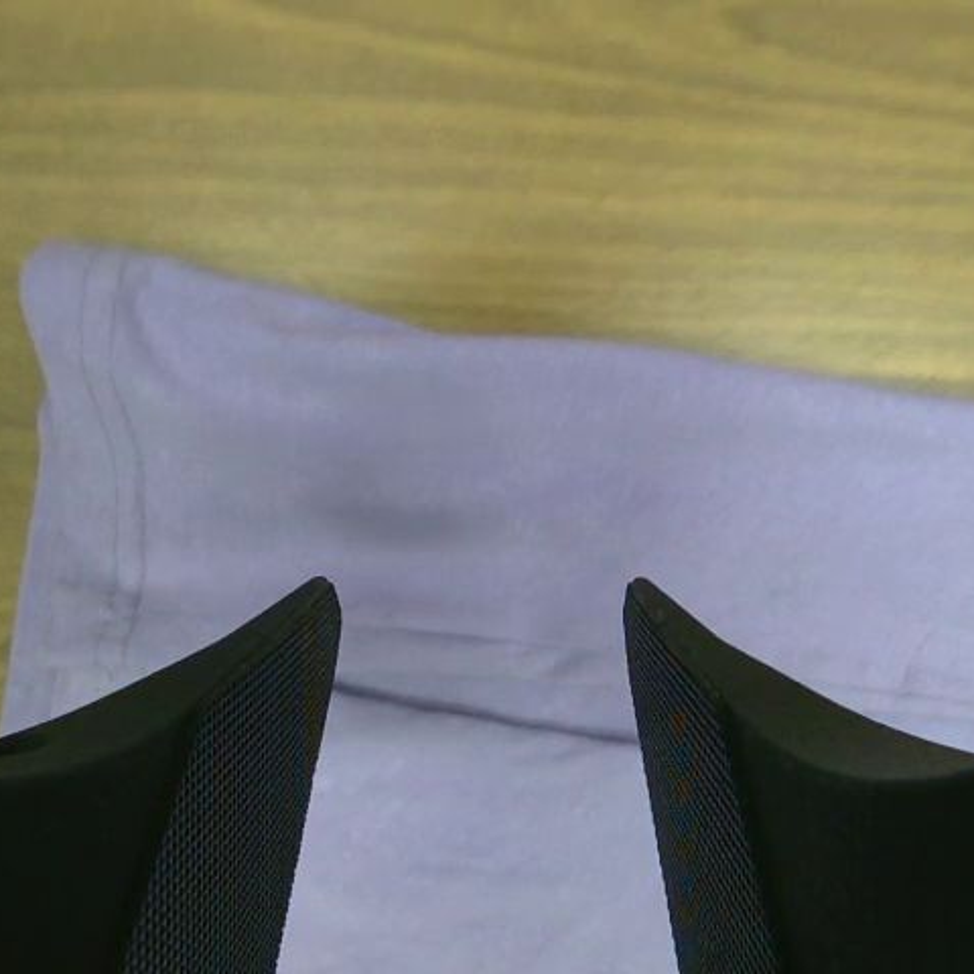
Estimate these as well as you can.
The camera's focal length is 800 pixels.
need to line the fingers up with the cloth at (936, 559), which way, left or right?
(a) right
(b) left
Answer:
(a)
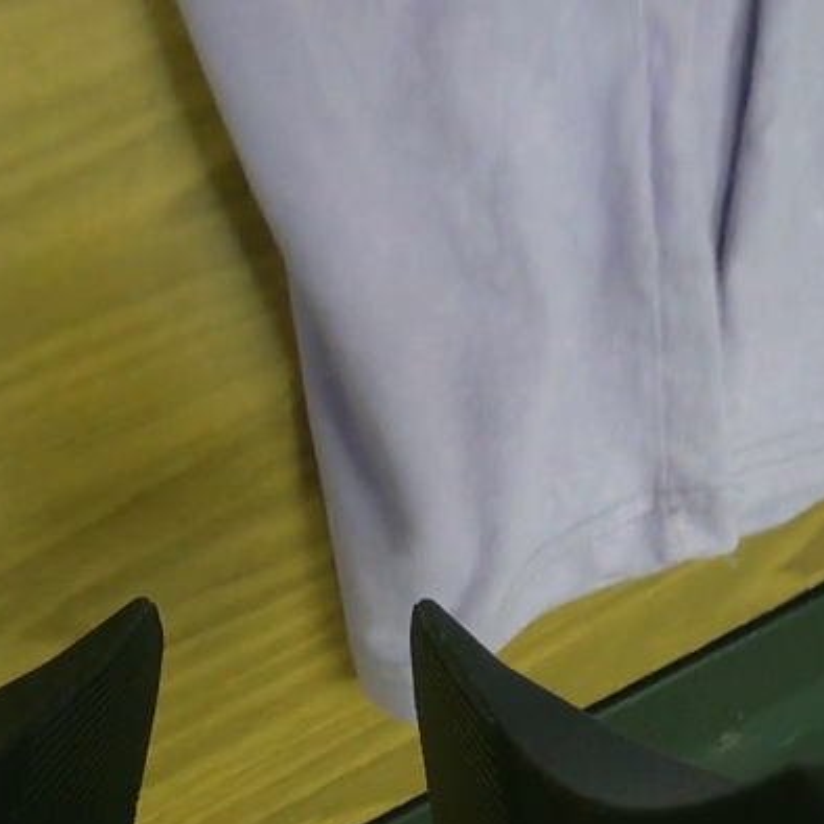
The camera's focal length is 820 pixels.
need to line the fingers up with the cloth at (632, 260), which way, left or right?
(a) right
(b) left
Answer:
(a)
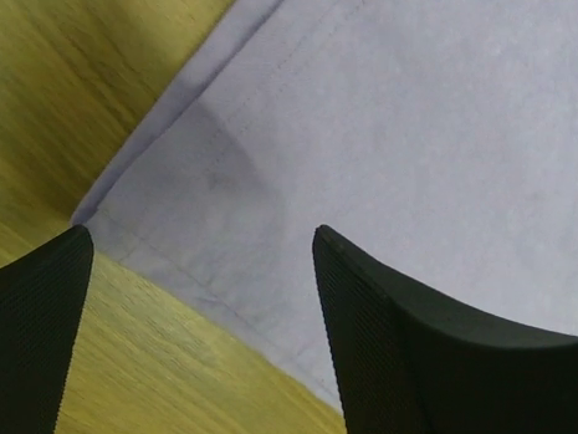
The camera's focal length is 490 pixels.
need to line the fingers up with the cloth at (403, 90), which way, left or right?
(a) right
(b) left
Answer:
(a)
